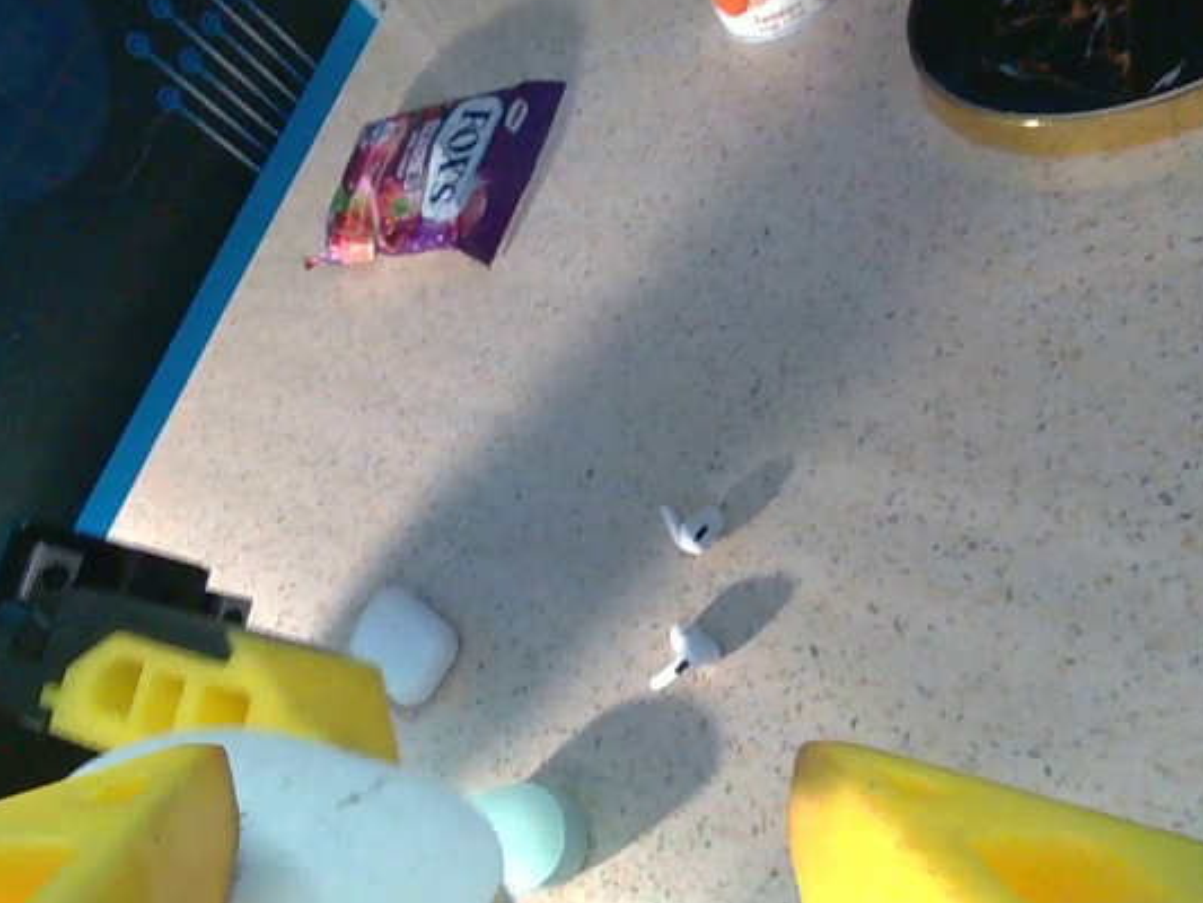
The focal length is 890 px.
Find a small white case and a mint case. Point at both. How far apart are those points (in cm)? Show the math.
Small white case: at (402, 649), depth: about 42.7 cm
Mint case: at (536, 831), depth: about 33.9 cm
Difference across the image: about 8.0 cm
Depth difference = 42.7 - 33.9 = 8.8 cm
Distance = sqrt(difference across the image^2 + depth difference^2) = sqrt(8.0^2 + 8.8^2) = 11.9 cm
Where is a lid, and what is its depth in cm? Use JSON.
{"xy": [303, 861], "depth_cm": 9.3}
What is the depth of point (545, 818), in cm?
34.0
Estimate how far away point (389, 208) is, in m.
0.555
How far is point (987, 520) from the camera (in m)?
0.314
